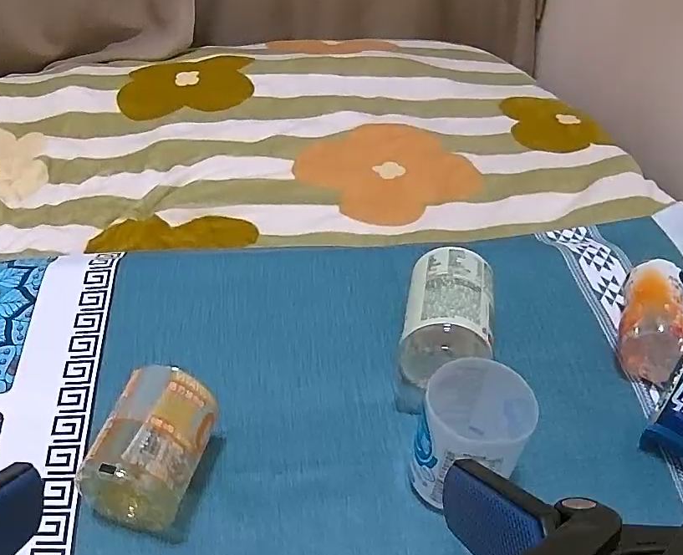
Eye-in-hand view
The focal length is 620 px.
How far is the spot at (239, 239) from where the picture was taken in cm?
83 cm.
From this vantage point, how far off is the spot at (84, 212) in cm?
88 cm.
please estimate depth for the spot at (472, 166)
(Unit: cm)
100 cm.
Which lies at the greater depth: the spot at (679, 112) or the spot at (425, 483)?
The spot at (679, 112).
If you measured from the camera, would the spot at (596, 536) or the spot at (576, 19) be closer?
The spot at (596, 536).
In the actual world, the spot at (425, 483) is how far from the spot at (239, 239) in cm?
55 cm.
